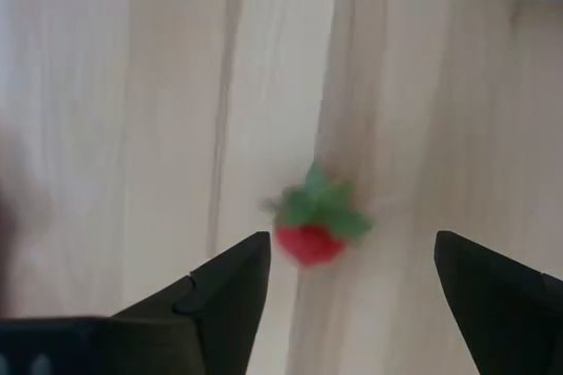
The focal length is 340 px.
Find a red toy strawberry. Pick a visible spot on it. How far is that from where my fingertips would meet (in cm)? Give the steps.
Where the fingertips would meet: pixel (356, 249), depth ~ 11.0 cm
Red toy strawberry: pixel (320, 224), depth ~ 14.8 cm
Ahead = object depth - fingertip depth = 14.8 - 11.0 = 3.8 cm
Right of the fingertips ~ -1.2 cm
Down from the fingertips ~ -0.4 cm
Total distance = sqrt(ahead**2 + right**2 + down**2) = sqrt(3.8**2 + (-1.2)**2 + (-0.4)**2) = 4.0 cm
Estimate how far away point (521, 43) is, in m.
0.13
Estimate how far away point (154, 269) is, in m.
0.17
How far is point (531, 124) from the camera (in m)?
0.14
